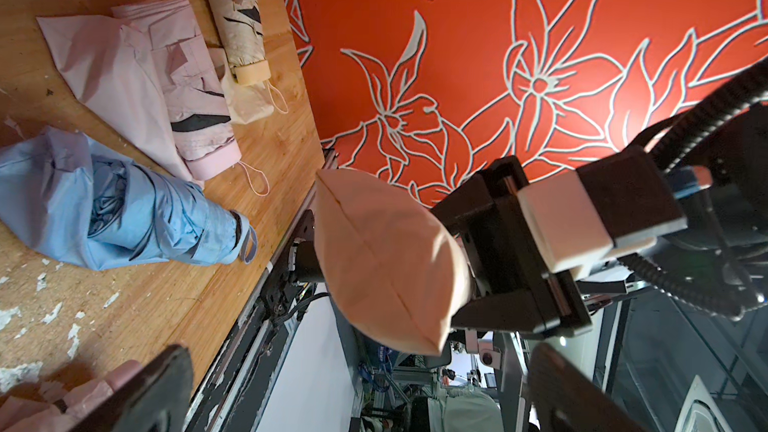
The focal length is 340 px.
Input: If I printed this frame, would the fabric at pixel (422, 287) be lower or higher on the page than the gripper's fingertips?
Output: Higher.
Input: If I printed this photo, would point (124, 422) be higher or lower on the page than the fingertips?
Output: Lower.
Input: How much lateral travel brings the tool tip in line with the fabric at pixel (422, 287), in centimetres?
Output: Right 2.2 centimetres.
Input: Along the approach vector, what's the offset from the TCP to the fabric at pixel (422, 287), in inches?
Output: About 1.0 inches.
